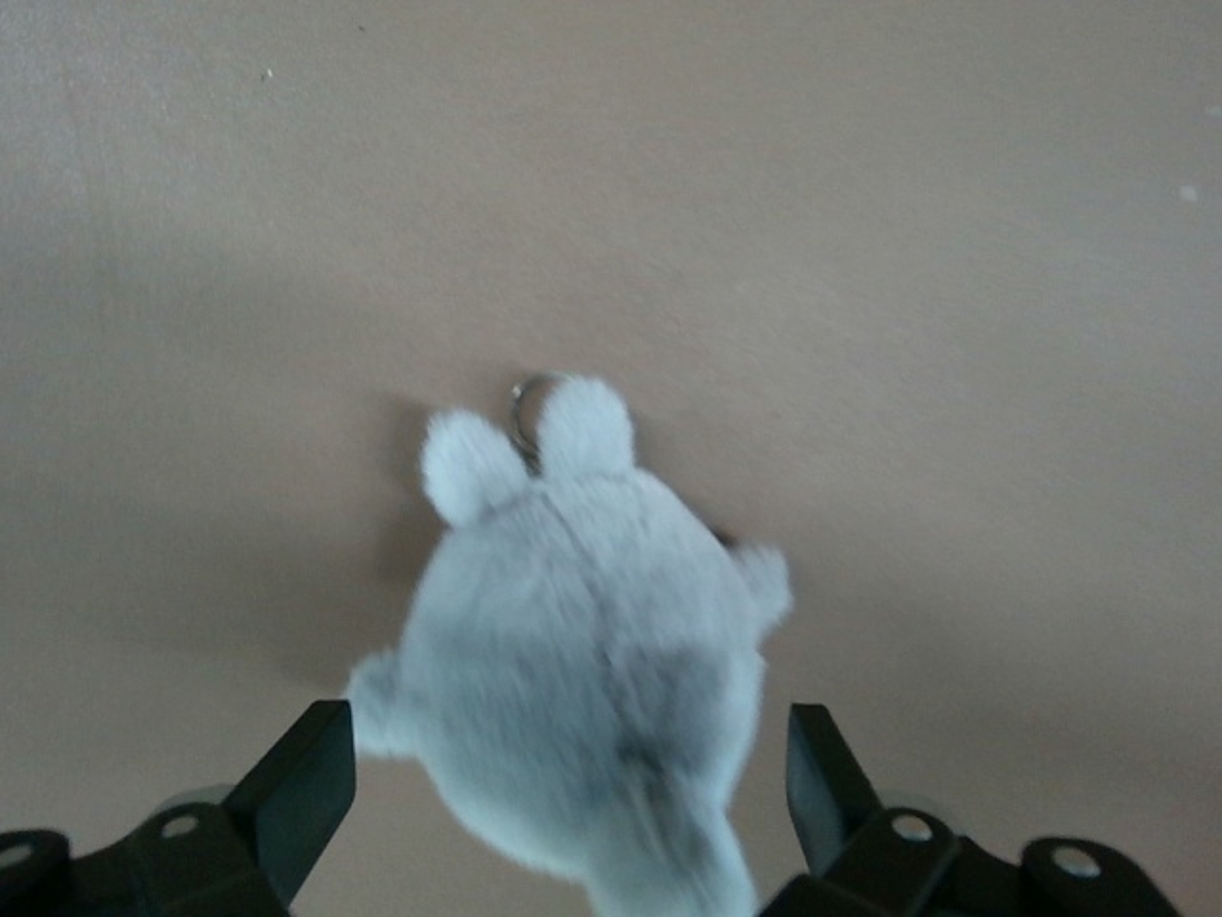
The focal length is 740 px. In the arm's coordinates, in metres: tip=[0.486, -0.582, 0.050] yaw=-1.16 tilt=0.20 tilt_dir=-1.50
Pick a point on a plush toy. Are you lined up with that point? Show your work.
Plush toy: at (569, 679)
Going straight down, the gripper lands at: (570, 746)
Gap right in the picture: about -0.001 m
Gap up in the picture: about 0.018 m
Picture right, in the arm's axes = (cos(yaw), sin(yaw)) = (cos(-1.16), sin(-1.16)) = (0.399, -0.917)
Picture up, in the arm's axes = (-sin(yaw), cos(yaw)) = (0.917, 0.399)
Move = gap right * picture right + gap up * picture up = -0.001 * (0.399, -0.917) + 0.018 * (0.917, 0.399) = (0.016, 0.008) m
Target = tip + move = (0.486, -0.582) + (0.016, 0.008) = (0.502, -0.574) m
Length of the move = sqrt(0.016^2 + 0.008^2) = 0.018 m
Lined up (within 0.02 m)? 0.018 < 0.02, so yes
